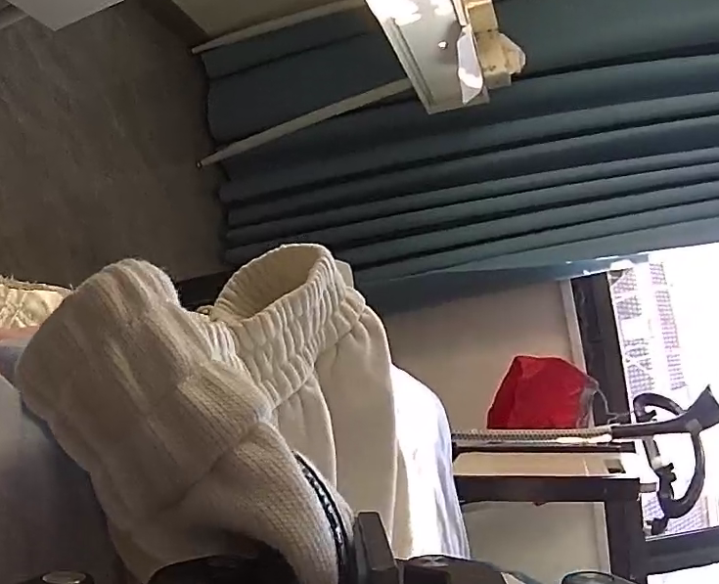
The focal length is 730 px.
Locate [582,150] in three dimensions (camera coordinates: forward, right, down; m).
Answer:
(1.774, 0.567, -0.366)

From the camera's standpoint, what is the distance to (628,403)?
1.793 metres

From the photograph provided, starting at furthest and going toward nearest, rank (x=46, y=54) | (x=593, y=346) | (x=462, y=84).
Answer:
1. (x=593, y=346)
2. (x=462, y=84)
3. (x=46, y=54)

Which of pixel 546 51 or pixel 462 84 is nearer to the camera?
pixel 462 84

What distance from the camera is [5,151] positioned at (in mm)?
1204

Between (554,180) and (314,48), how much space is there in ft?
2.433

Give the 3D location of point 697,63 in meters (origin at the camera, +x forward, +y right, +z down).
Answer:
(1.714, 0.894, -0.618)

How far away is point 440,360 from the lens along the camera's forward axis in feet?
6.175

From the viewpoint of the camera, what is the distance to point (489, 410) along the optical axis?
5.469 feet

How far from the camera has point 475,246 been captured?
1795 millimetres

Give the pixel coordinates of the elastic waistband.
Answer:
[292, 298]

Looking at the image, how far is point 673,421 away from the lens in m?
1.436

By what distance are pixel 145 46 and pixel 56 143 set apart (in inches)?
20.39

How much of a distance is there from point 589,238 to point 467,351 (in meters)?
0.431

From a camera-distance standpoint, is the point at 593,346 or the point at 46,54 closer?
the point at 46,54

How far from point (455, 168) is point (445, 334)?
0.429m

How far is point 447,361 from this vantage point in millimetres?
1875

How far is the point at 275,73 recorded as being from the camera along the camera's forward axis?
1957 mm
